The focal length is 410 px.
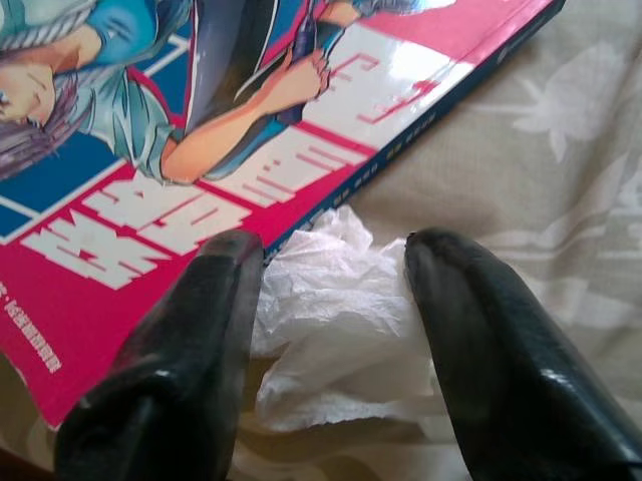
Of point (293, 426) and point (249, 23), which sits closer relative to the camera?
point (293, 426)

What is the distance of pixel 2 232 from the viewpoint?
11.2cm

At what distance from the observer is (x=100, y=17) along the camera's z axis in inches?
5.08

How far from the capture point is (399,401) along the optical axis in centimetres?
11.0

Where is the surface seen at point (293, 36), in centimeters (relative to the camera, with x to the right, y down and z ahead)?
(-0.8, -6.6, 12.9)

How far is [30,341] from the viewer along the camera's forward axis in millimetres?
105

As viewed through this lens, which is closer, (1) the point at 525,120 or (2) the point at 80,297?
(2) the point at 80,297

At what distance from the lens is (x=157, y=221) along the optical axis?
0.372ft

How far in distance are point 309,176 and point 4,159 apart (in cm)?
8.9

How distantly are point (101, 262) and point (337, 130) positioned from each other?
0.077 m

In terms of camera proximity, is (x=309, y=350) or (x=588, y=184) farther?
(x=588, y=184)

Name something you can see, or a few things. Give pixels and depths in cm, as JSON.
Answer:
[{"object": "crumpled white tissue", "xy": [331, 332], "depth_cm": 10.1}]

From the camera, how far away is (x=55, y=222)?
0.370 ft

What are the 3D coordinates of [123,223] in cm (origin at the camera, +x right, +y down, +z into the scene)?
(-5.5, -0.4, 11.3)

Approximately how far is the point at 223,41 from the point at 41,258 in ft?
0.277

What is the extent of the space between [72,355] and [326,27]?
0.122 meters

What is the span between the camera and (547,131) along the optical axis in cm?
12.9

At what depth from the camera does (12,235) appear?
111 mm
